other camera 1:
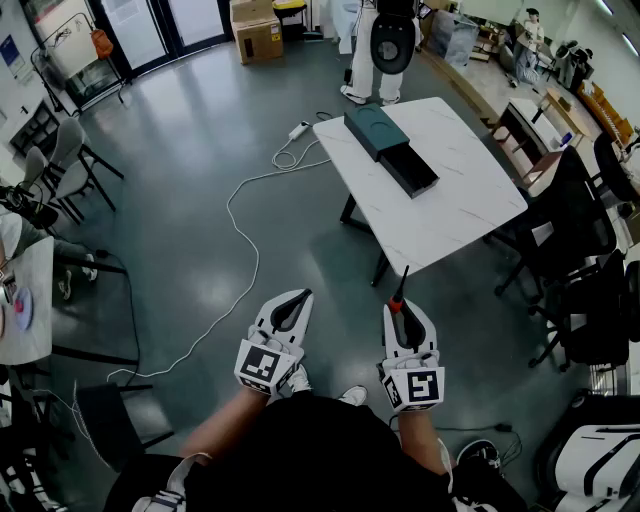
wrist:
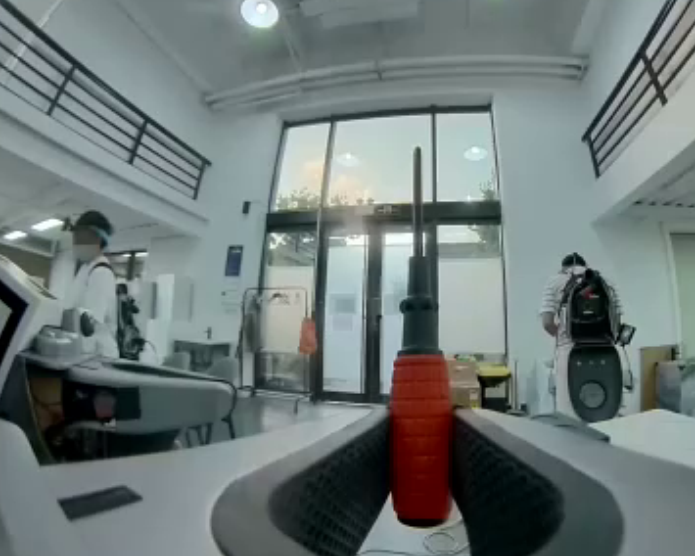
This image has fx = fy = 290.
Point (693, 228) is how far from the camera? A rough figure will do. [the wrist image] around 2.2 m
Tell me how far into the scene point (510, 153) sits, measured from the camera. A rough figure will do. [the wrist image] around 3.3 m
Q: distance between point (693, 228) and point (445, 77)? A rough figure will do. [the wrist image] around 4.2 m
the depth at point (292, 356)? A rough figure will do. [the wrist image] around 4.1 m
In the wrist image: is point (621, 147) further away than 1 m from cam yes
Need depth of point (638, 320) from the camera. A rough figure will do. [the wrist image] around 2.4 m
